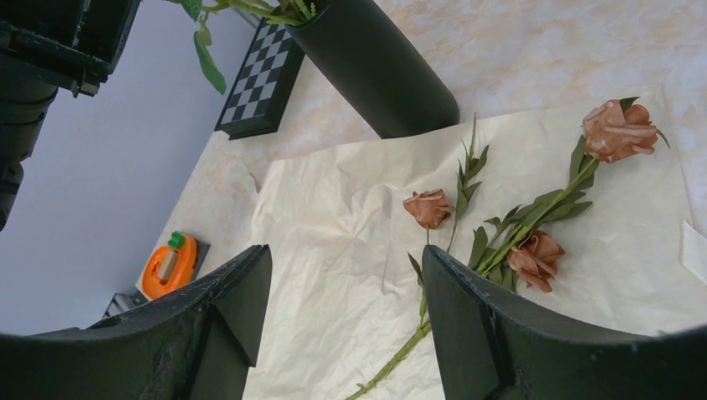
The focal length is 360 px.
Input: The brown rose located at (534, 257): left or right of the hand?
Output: Right.
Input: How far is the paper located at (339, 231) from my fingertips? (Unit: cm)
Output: About 32.5 centimetres.
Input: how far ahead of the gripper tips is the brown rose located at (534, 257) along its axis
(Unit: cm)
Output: About 7.1 centimetres.
